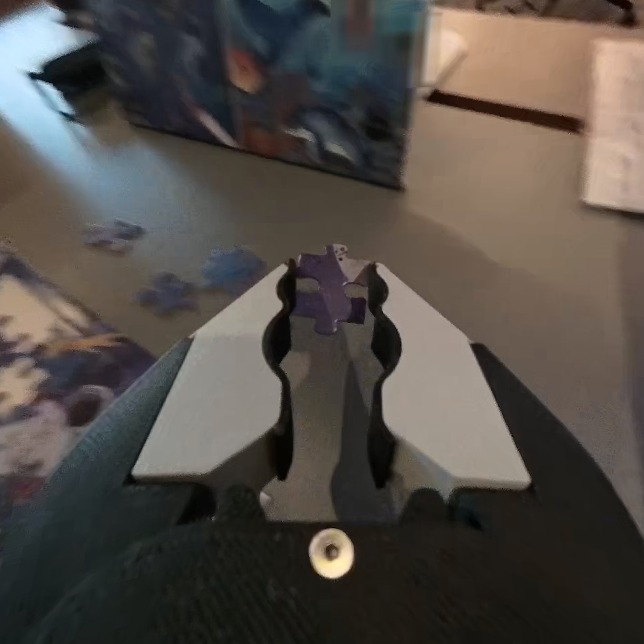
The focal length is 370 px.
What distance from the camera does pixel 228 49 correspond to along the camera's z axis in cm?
26.5

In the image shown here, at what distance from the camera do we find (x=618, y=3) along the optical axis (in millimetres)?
1463

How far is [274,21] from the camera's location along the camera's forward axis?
0.235m

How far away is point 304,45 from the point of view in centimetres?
23.5

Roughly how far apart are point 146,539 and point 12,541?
0.018 metres

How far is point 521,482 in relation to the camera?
0.208ft

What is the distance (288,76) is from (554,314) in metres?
0.238

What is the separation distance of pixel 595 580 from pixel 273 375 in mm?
63

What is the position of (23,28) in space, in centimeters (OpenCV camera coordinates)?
(-47.0, -46.8, 56.8)

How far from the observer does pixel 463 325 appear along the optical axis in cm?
20.9

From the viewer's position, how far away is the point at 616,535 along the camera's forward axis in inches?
2.23

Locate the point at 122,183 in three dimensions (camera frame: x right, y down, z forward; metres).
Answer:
(-0.176, -0.126, 0.325)

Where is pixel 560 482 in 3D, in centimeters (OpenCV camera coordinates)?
(4.1, 2.7, 6.3)

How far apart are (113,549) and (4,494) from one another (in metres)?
0.208

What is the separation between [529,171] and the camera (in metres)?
0.256

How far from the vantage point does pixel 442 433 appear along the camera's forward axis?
0.071m
